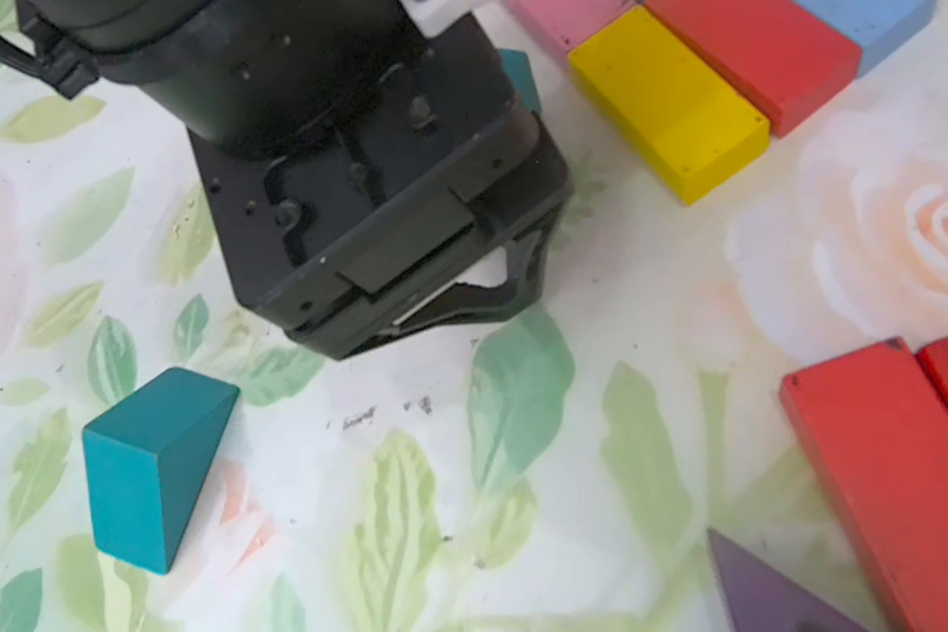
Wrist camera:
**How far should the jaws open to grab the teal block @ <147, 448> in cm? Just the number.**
3.8

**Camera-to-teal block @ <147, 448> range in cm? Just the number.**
22.9

